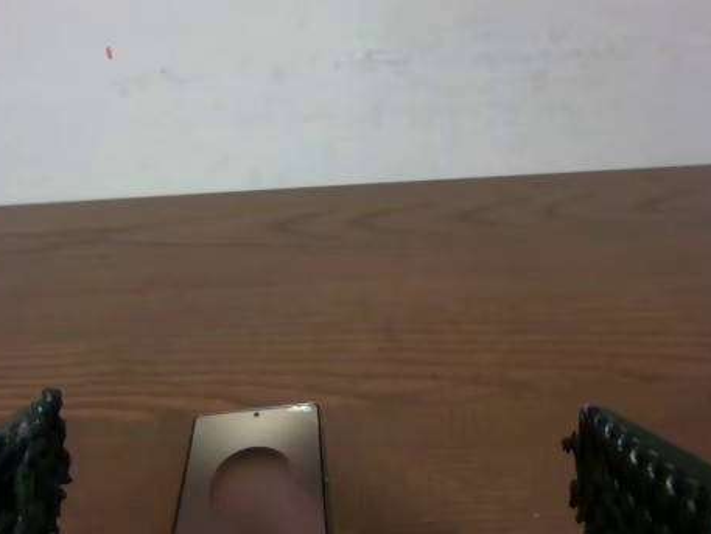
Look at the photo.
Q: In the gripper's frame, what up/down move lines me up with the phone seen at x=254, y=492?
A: Down 16.2 centimeters.
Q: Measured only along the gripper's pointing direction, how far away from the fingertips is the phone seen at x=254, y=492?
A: 11.6 centimeters.
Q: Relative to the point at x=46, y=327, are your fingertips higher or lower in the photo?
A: Lower.
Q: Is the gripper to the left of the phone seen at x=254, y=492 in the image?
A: Nope.
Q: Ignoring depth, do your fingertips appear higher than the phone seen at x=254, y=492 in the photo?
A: Yep.
